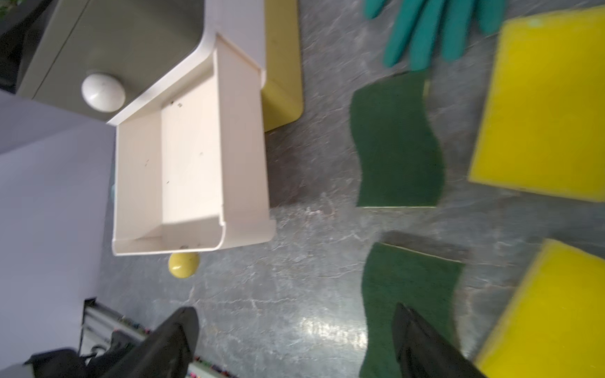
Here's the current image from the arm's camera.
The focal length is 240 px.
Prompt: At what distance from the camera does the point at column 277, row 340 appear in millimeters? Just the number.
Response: 278

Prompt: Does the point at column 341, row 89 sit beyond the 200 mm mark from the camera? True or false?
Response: True

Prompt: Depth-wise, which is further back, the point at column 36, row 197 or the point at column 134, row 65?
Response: point at column 36, row 197

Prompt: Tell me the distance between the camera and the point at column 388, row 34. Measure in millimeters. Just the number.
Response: 251

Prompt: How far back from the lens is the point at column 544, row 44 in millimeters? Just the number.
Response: 171

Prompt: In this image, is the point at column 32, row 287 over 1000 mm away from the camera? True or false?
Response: False

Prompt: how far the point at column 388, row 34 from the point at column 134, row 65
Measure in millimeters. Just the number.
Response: 241

